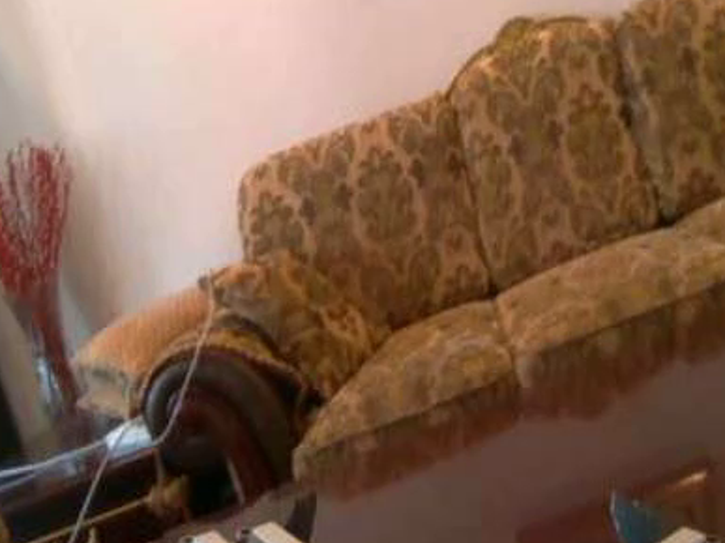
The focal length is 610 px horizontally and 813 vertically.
The spot at pixel (553, 538) is at a depth of 55 centimeters.
In this image, the depth of the spot at pixel (474, 190) is roughly 185 centimeters.
The z-distance from the camera to the spot at pixel (709, 495) is 50 centimeters.
The spot at pixel (59, 53) has a depth from the camera of 233 centimeters.
